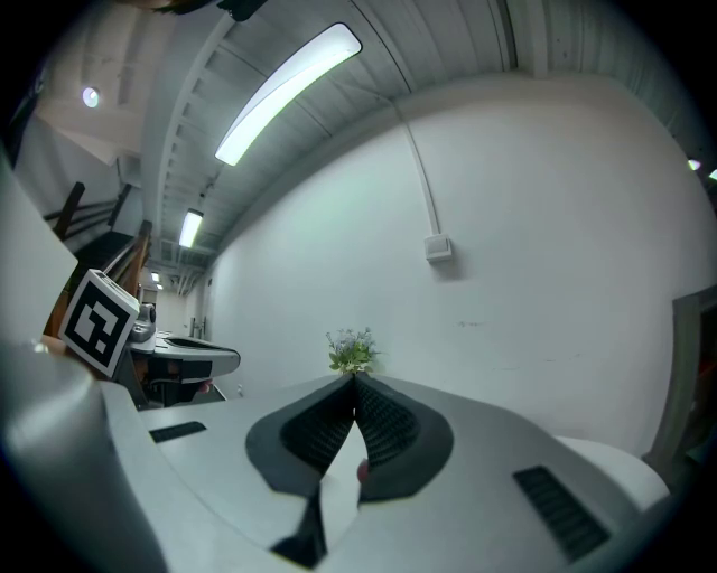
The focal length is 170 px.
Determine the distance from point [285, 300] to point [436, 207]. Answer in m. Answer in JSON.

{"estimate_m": 0.956}

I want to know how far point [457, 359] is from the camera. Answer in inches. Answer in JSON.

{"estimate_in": 18.1}

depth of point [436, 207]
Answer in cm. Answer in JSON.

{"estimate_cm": 57.0}

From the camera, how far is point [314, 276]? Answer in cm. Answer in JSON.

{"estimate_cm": 88.9}

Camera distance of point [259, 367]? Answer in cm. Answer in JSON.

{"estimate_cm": 111.3}

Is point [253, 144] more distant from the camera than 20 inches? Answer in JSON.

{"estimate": true}

